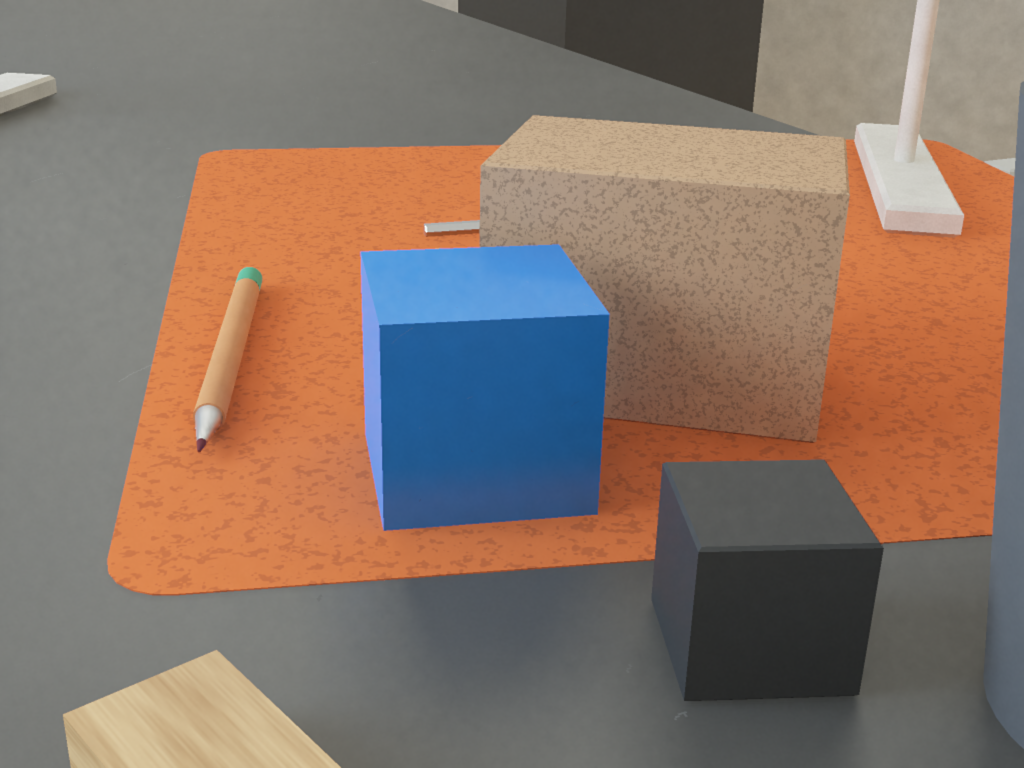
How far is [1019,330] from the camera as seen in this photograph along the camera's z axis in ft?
0.660

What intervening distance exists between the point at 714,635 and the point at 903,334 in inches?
8.23

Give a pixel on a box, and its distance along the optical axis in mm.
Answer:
(689, 260), 317 mm

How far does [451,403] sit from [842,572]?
0.306 feet

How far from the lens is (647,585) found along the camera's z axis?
266 millimetres

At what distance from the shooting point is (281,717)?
20.1cm

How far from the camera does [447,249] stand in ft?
1.020

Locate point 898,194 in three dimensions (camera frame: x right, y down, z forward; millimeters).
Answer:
(159, -78, 515)

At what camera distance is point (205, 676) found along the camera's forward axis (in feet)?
0.690

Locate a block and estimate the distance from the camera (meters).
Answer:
[482,385], 0.273 meters

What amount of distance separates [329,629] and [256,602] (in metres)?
0.018

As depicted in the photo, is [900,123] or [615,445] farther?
[900,123]

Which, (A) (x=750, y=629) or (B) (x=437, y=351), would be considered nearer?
(A) (x=750, y=629)

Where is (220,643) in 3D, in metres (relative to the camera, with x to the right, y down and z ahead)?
(-0.057, 0.051, 0.244)

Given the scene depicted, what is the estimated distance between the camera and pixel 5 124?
0.648 metres

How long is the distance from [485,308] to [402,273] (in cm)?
3.0

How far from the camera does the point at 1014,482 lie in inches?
8.23

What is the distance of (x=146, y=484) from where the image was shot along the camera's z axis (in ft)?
0.986

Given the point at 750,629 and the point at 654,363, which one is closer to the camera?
the point at 750,629
